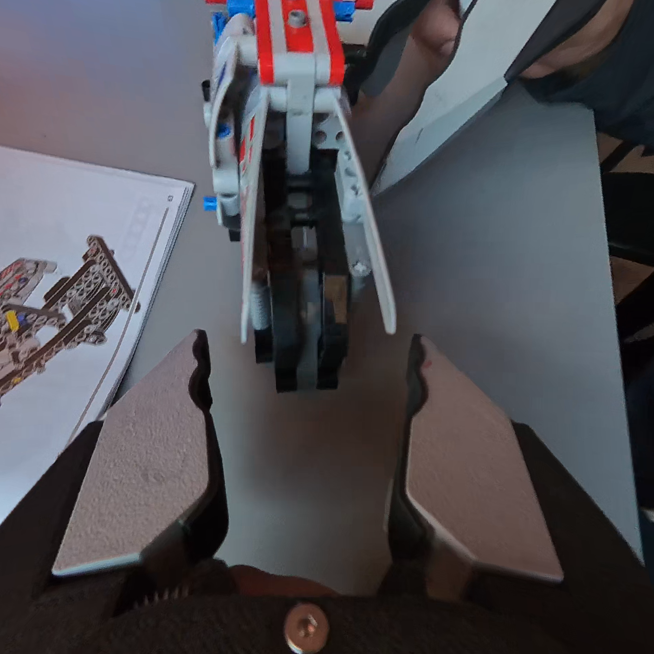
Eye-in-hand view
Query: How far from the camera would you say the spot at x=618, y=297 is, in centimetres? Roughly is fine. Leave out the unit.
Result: 114
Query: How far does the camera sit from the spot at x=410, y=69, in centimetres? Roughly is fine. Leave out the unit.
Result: 27
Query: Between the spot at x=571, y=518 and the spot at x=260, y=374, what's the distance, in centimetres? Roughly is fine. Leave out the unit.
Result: 13
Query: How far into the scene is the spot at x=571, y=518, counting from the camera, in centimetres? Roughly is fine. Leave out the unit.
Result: 7
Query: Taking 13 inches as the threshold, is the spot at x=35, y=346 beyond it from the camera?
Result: no
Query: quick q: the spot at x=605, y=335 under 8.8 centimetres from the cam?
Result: no
